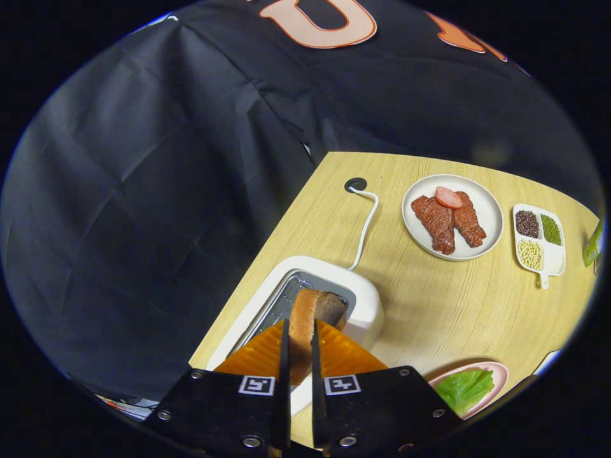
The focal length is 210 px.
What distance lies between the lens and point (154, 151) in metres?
0.505

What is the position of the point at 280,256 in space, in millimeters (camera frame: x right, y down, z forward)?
(-60, 76, 494)

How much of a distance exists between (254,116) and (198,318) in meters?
0.980

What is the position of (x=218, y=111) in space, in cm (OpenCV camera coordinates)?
(-32.3, -51.7, 62.0)

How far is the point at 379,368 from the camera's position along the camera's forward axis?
0.073 metres

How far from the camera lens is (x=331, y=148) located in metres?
0.867

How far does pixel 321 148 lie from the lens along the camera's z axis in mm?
865

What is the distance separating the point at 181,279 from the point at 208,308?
8.14 inches

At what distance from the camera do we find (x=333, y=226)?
467mm

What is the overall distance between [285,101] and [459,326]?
955 millimetres

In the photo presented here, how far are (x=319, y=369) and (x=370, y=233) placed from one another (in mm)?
362

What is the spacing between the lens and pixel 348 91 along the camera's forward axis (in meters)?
0.536

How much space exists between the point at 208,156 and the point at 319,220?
514mm

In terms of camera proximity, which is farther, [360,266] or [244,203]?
[244,203]

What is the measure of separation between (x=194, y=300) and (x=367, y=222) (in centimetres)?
73.5

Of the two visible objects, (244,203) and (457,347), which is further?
(244,203)

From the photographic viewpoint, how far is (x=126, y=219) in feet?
1.589

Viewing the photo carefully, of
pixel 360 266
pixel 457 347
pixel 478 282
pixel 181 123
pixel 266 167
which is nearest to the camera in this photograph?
pixel 457 347

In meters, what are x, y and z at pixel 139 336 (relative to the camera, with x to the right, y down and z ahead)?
(-0.653, 0.474, 0.513)

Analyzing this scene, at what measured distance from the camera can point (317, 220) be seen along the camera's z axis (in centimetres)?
50.1

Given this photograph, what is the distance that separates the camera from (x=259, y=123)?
73.2cm

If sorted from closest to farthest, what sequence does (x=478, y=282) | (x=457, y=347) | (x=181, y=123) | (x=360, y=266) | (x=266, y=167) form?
1. (x=457, y=347)
2. (x=478, y=282)
3. (x=360, y=266)
4. (x=181, y=123)
5. (x=266, y=167)

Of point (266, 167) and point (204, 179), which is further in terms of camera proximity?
point (266, 167)
